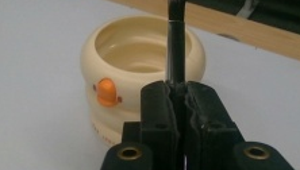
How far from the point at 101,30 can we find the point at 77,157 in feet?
0.393

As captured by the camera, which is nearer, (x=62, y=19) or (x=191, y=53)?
(x=191, y=53)

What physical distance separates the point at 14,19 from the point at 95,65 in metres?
0.283

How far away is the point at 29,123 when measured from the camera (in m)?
0.300

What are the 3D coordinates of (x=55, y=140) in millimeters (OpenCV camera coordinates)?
(-91, 55, 286)

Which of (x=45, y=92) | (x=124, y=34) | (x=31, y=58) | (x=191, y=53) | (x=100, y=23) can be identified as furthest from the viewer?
(x=100, y=23)

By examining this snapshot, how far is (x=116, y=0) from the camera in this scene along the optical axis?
1.702ft

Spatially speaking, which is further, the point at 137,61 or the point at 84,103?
the point at 84,103

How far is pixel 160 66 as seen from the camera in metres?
0.296

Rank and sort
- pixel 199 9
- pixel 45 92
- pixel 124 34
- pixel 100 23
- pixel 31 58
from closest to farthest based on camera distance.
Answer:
pixel 124 34, pixel 45 92, pixel 31 58, pixel 100 23, pixel 199 9

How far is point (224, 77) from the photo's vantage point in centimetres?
36.1

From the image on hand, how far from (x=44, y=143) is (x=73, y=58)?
0.131 m

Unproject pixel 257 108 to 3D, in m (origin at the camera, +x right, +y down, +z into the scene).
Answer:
(0.119, 0.026, 0.326)

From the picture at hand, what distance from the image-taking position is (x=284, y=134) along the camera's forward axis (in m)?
0.301

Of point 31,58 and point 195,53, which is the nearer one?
point 195,53

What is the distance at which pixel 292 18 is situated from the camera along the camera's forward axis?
69.45 inches

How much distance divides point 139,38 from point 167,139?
0.218m

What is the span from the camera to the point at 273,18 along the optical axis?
5.759ft

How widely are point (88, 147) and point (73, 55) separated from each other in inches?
5.70

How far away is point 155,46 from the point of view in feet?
0.946

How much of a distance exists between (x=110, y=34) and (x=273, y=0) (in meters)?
1.922

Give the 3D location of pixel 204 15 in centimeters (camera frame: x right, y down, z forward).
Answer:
(9.2, -11.7, 49.4)

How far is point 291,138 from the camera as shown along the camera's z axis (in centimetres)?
29.8
